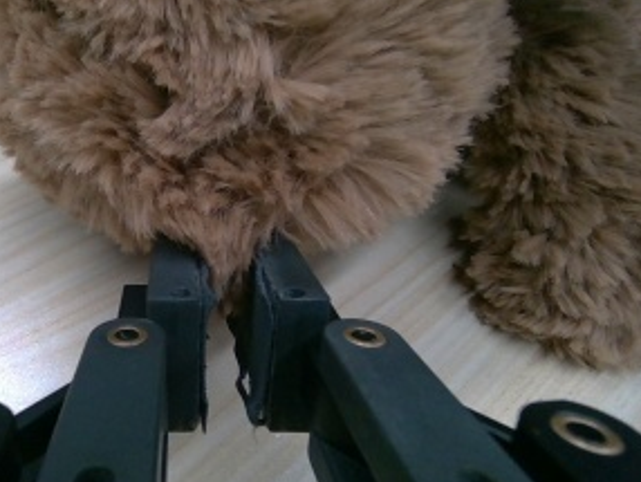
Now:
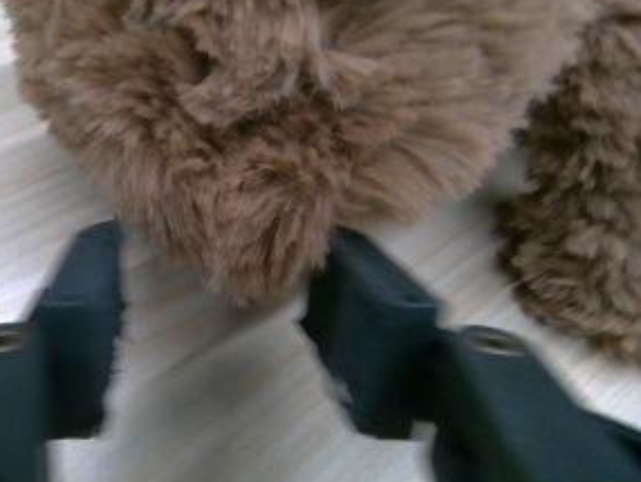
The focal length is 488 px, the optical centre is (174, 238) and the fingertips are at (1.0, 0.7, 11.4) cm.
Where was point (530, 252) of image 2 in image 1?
[481, 262]
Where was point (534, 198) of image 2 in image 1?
[482, 211]
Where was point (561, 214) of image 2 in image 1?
[506, 225]
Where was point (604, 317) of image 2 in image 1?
[552, 321]
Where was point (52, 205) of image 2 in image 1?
[21, 238]
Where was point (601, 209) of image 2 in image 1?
[541, 219]
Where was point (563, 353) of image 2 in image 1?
[518, 357]
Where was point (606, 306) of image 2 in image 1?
[553, 310]
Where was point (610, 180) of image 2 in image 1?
[546, 192]
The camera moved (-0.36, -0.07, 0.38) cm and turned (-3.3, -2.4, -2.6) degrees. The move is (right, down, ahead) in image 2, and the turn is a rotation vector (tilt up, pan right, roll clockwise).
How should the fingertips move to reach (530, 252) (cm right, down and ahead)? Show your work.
Same point in image 1: (481, 262)
Lens distortion: small
With the camera's turn undone = (481, 262) rotated by (3.3, 2.4, 2.6) degrees = (509, 249)
Disparity in x = 509 - 530 = -21 px
Pixels from centre = 509 - 174 = 335 px
Depth = (focal length * move right - pixels from centre * move ahead) / disparity = (488 * (-0.36) - 335 * 0.38) / (-21) = (-175.68 - 127.3) / (-21) = -302.98 / (-21) = 14.4 cm
Right of the camera = (x - centre x) * depth / focal length = (530 - 174) * 14.4 / 488 = 10.5 cm
Down from the camera = (y - centre y) * depth / focal length = (252 - 238) * 14.4 / 488 = 0.4 cm
Offset = (right, down, depth) - fingertips = (10.5, 0.4, 14.4) - (1.0, 0.7, 11.4) = (9.5, -0.3, 3.0) cm
Between the fingers? no
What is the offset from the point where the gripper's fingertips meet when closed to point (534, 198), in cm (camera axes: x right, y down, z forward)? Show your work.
Same point in image 1: (482, 211)
Lens distortion: small
With the camera's turn undone = (482, 211) rotated by (3.3, 2.4, 2.6) degrees = (514, 196)
Disparity in x = 514 - 534 = -20 px
Pixels from centre = 514 - 174 = 340 px
Depth = (focal length * move right - pixels from centre * move ahead) / disparity = (488 * (-0.36) - 340 * 0.38) / (-20) = (-175.68 - 129.2) / (-20) = -304.88 / (-20) = 15.2 cm
Right of the camera = (x - centre x) * depth / focal length = (534 - 174) * 15.2 / 488 = 11.2 cm
Down from the camera = (y - centre y) * depth / focal length = (198 - 238) * 15.2 / 488 = -1.2 cm
Offset = (right, down, depth) - fingertips = (11.2, -1.2, 15.2) - (1.0, 0.7, 11.4) = (10.2, -1.9, 3.8) cm
Between the fingers? no
